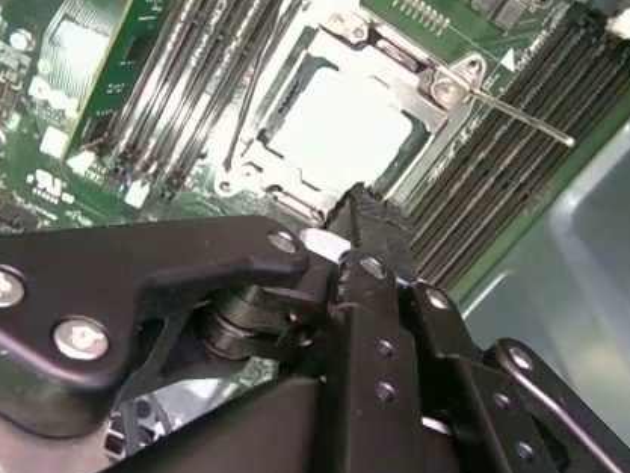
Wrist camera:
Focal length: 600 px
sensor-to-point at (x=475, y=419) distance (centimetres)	9
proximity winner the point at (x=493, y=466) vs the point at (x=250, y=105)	point at (x=493, y=466)
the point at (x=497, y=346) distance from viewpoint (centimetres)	12
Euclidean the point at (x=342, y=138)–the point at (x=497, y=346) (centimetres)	13
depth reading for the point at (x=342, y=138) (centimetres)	23
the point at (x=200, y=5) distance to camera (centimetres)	22
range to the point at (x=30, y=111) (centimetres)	24
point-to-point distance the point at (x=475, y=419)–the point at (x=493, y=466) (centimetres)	1
